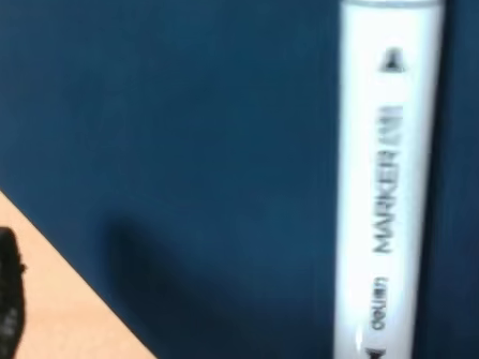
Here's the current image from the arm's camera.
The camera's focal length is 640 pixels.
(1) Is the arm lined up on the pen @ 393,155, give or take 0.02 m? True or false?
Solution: false
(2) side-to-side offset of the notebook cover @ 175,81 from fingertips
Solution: 2.0 cm to the left
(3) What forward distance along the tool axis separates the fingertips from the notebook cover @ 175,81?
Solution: 2.9 cm
